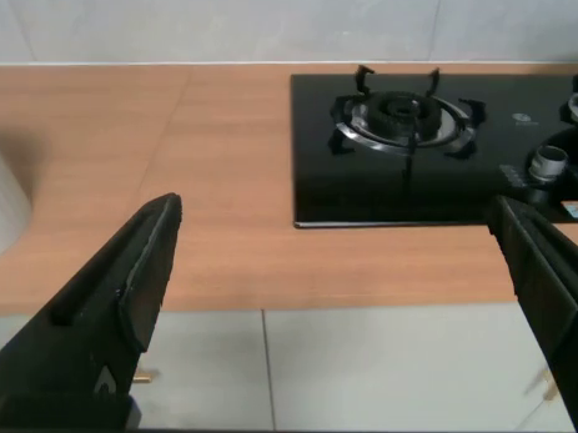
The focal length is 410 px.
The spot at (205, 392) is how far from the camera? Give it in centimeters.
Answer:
58.4 cm or so.
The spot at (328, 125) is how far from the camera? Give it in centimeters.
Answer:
63.6 cm or so.
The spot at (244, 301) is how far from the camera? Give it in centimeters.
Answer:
40.5 cm or so.
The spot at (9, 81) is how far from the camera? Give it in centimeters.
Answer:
77.2 cm or so.
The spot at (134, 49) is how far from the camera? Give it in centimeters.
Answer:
83.3 cm or so.
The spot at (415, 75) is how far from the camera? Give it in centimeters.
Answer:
78.4 cm or so.
